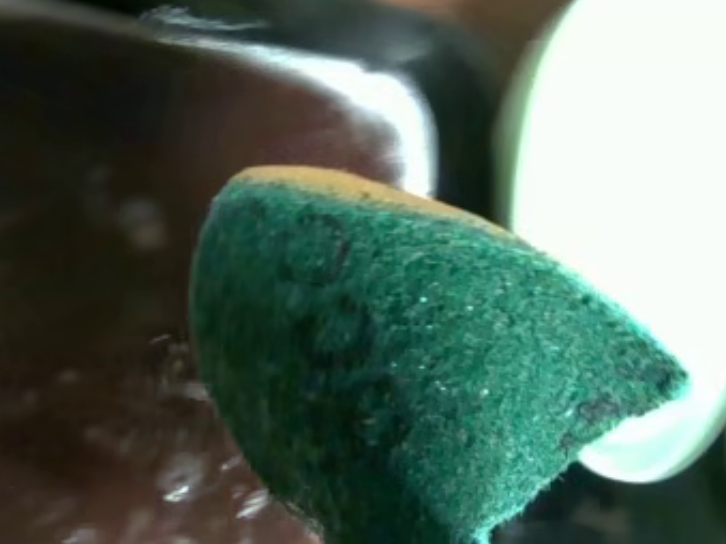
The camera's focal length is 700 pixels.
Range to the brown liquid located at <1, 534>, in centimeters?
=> ~15.9 cm
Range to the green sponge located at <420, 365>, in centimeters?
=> ~7.7 cm
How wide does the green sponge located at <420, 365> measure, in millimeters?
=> ~53 mm
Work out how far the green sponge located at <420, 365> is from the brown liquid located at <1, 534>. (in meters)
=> ~0.132 m
